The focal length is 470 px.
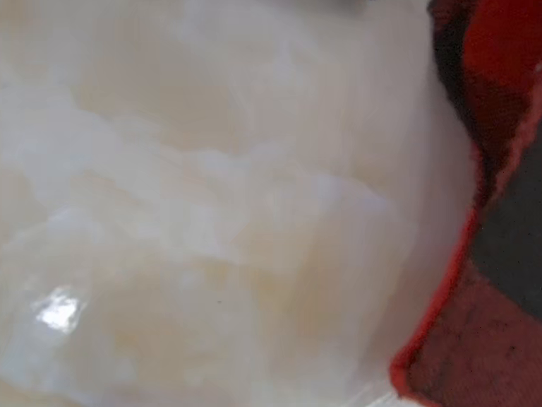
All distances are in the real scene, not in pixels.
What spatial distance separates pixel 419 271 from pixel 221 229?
46 mm

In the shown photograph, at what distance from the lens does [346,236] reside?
0.348 feet

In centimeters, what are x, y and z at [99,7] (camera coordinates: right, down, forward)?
(-3.1, -3.4, 10.1)

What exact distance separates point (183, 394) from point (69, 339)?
0.025 m

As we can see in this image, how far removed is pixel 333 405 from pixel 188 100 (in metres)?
0.072

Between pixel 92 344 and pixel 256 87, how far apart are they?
6.0cm

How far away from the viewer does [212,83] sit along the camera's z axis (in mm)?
102

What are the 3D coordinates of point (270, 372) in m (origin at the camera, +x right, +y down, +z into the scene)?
(0.001, 0.036, 0.109)

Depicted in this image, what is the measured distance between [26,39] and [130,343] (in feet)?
0.191

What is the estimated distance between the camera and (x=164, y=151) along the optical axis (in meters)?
0.104

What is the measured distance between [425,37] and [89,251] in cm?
8.2

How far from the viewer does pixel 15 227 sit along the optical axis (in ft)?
0.343

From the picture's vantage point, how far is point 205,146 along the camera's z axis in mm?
104

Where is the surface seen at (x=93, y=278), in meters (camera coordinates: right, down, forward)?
(-0.035, 0.015, 0.106)

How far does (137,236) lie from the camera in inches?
4.14

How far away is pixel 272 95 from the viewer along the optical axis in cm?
10.3

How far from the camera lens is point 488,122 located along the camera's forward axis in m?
0.097

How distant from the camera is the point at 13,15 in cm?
10.1
